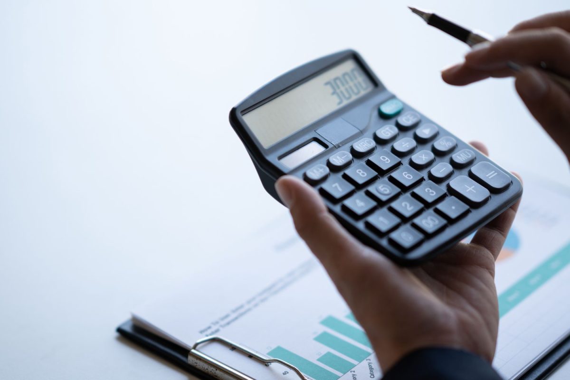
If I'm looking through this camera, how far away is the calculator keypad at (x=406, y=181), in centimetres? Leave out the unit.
52
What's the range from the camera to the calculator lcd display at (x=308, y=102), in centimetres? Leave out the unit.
56
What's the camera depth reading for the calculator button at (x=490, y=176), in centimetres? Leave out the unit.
53
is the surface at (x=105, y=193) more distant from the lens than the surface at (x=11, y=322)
yes
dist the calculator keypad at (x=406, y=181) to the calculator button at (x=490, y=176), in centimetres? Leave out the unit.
5
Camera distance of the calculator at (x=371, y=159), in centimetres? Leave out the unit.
53
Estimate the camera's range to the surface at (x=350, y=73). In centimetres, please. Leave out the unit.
58
